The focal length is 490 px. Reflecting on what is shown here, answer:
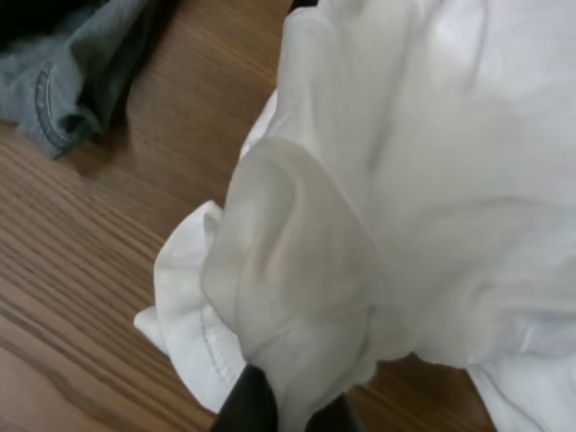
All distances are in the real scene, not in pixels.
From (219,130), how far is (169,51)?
0.205ft

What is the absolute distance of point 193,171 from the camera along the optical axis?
32.7cm

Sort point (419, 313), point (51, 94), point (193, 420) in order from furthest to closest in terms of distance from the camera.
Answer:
point (193, 420)
point (419, 313)
point (51, 94)

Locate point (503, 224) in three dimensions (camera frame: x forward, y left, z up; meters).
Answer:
(0.315, -0.141, -0.006)

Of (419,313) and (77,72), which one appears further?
(419,313)

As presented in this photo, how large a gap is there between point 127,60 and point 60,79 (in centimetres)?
6.2

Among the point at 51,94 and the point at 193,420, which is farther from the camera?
the point at 193,420

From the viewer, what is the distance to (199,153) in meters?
0.328

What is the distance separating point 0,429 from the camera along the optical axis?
313mm

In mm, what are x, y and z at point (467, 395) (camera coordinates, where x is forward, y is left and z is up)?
(356, -132, -131)

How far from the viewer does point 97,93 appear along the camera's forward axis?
0.964 ft

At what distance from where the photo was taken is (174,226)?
325mm

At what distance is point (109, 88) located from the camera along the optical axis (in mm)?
301

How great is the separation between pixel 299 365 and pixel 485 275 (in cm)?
26.0

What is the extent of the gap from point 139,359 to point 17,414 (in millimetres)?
83

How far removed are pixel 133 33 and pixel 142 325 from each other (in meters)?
0.185

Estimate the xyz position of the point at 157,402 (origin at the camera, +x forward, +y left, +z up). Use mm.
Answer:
(326, 86, -124)

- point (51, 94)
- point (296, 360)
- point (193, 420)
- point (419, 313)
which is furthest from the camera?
point (193, 420)

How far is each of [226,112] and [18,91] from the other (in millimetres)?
125

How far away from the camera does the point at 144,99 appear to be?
322 millimetres

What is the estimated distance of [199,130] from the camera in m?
0.327

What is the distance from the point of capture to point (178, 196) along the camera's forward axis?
12.83 inches

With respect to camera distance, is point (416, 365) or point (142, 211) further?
point (416, 365)
